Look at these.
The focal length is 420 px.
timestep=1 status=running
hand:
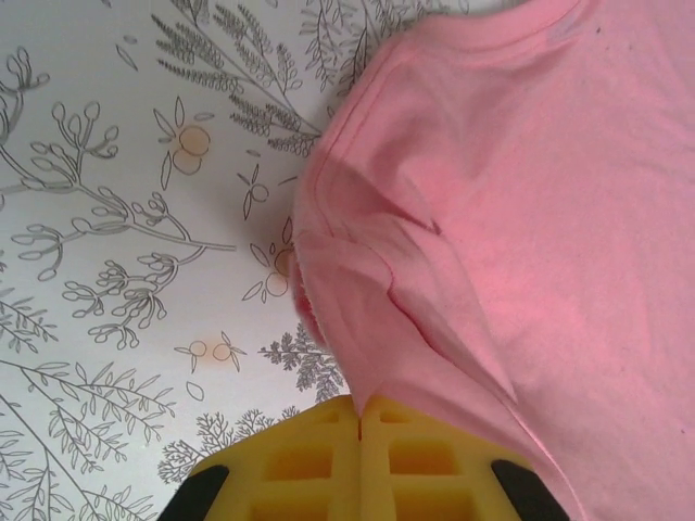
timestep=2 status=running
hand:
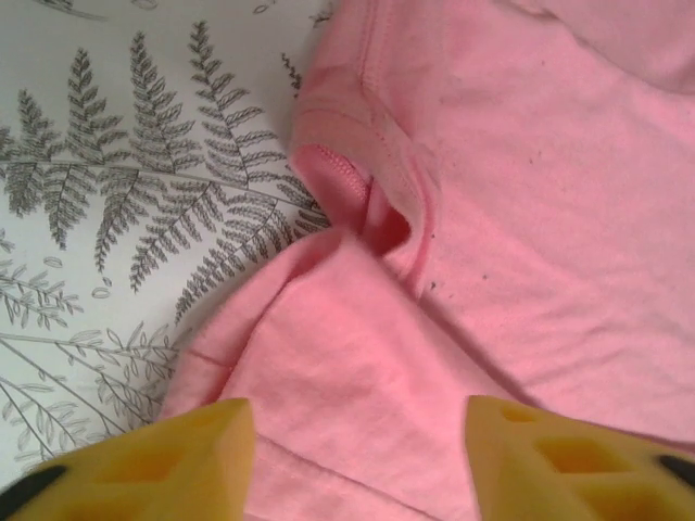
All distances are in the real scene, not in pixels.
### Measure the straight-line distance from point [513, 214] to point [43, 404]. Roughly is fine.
Approximately 8 inches

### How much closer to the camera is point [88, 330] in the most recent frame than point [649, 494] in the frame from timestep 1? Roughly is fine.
6 inches

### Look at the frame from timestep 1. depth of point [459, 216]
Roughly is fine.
Approximately 8 inches

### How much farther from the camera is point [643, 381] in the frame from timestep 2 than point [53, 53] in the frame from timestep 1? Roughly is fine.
5 inches

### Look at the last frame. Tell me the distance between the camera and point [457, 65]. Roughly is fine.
Approximately 7 inches

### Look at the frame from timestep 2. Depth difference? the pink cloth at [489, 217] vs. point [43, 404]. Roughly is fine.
Approximately 2 inches

